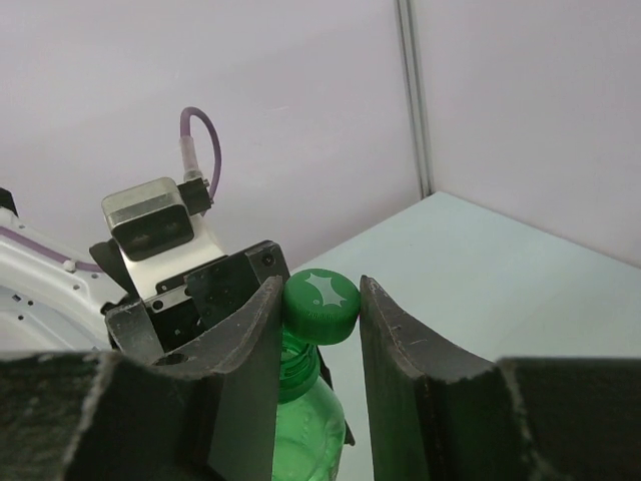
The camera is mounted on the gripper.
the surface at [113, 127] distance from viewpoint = 66 cm
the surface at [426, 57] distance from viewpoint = 85 cm
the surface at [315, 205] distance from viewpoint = 92 cm
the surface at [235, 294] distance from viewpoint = 25 cm
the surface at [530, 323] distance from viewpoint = 61 cm
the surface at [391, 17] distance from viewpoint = 82 cm
